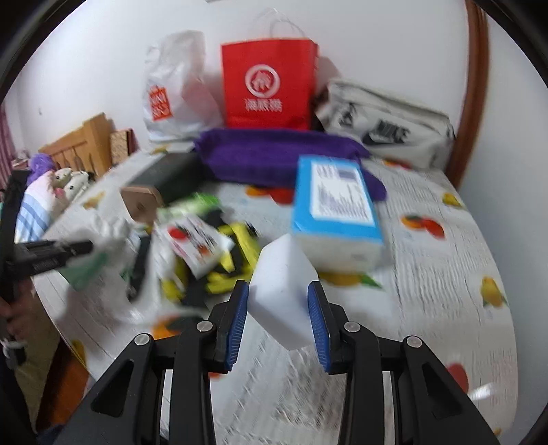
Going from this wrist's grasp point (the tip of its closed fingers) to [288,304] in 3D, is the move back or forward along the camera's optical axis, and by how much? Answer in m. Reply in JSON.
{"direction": "back", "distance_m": 0.019}

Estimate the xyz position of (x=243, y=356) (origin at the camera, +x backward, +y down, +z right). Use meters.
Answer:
(-0.153, 0.104, -0.029)

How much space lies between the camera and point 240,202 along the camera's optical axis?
0.305m

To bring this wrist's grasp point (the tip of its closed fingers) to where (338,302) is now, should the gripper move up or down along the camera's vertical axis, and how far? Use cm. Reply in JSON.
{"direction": "down", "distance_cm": 3.1}

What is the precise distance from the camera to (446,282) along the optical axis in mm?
200

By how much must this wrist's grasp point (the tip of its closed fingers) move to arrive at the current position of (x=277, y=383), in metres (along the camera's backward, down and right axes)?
(-0.008, 0.084, -0.002)

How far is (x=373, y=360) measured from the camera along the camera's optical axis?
55 millimetres

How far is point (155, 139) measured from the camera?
0.525 meters

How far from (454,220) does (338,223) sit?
288 mm

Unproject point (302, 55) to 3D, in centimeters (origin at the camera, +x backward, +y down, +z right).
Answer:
(-35.0, -40.2, 5.5)

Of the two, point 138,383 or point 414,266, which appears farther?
point 414,266

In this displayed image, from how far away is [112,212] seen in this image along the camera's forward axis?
28.8cm

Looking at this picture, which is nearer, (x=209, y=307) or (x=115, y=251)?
(x=209, y=307)

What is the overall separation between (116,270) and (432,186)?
1.968 feet

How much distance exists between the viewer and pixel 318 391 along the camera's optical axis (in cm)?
13.2

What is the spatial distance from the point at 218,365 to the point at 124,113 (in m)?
1.066

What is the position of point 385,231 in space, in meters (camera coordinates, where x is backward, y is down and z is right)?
(-0.265, -0.002, 0.147)

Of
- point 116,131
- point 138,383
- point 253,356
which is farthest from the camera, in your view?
point 116,131

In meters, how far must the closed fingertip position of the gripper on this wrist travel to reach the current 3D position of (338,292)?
0.093

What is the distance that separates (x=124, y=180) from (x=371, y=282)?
50.3 cm

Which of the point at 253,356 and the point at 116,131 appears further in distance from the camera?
the point at 116,131

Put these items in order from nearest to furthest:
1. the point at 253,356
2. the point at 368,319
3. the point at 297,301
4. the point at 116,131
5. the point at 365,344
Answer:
the point at 365,344
the point at 297,301
the point at 253,356
the point at 368,319
the point at 116,131

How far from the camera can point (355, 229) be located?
0.186m

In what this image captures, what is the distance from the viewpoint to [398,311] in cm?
17.9

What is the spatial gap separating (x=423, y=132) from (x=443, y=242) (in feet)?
0.986

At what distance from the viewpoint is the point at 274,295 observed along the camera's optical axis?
0.110 meters

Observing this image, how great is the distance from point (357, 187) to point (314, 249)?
9.8cm
